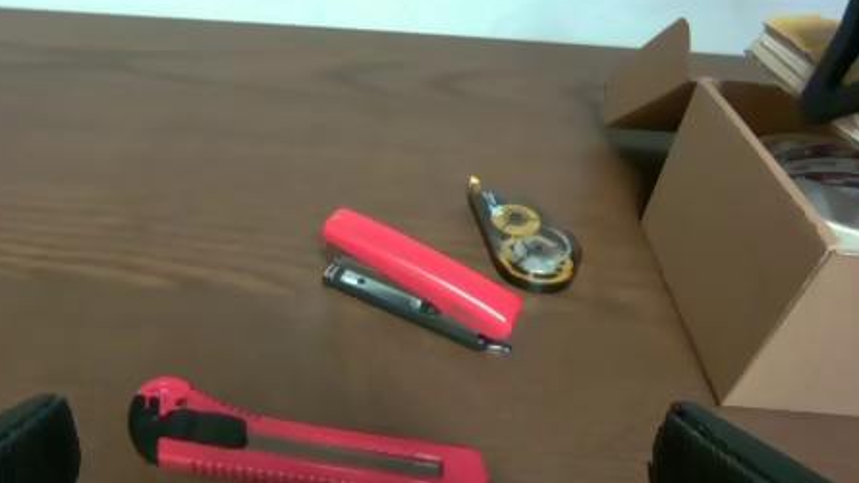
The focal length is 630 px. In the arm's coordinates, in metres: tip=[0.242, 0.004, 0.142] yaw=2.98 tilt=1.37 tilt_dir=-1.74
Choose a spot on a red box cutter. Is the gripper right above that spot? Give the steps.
Red box cutter: at (195, 435)
Going straight down, the gripper lands: below the picture
Error right in the picture ≈ -0.058 m
Error up in the picture ≈ 0.086 m
Picture right, in the arm's axes = (cos(yaw), sin(yaw)) = (cos(2.98), sin(2.98)) = (-0.987, 0.161)
Picture up, in the arm's axes = (-sin(yaw), cos(yaw)) = (-0.161, -0.987)
Move = error right · picture right + error up · picture up = -0.058 · (-0.987, 0.161) + 0.086 · (-0.161, -0.987) = (0.043, -0.094) m
New position = tip + move = (0.242, 0.004) + (0.043, -0.094) = (0.285, -0.090) m
Distance to move = √(0.043² + (-0.094)²) = 0.103 m
Lined up (within 0.02 m)? 0.103 ≥ 0.02, so no
